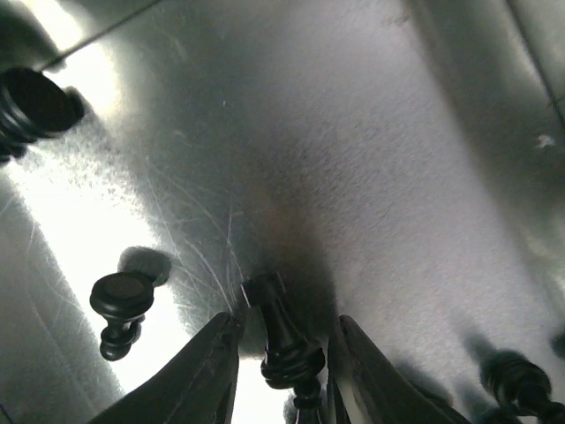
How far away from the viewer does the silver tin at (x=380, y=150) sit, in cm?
9.6
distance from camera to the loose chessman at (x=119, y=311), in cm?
8.9
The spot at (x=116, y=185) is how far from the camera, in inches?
3.9
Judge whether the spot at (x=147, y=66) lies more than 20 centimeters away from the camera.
No
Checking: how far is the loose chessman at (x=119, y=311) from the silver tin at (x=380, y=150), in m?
0.082
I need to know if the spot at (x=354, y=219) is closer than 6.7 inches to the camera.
Yes
